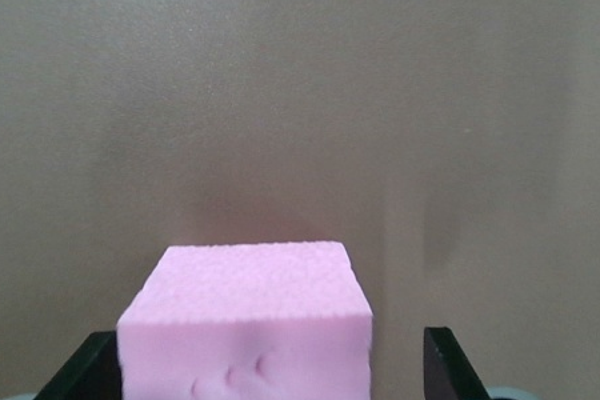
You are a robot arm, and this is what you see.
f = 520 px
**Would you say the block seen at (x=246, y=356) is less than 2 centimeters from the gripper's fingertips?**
No.

